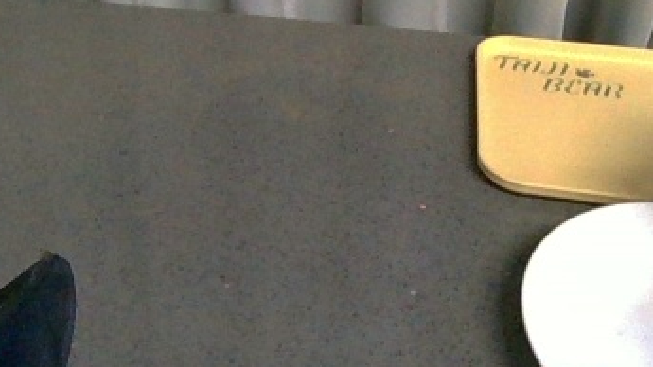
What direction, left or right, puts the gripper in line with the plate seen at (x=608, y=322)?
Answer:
right
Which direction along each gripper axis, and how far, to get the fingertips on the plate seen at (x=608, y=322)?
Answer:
right by 15.7 centimetres / down by 22.9 centimetres / forward by 22.3 centimetres
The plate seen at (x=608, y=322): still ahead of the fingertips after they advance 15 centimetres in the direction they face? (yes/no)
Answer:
yes
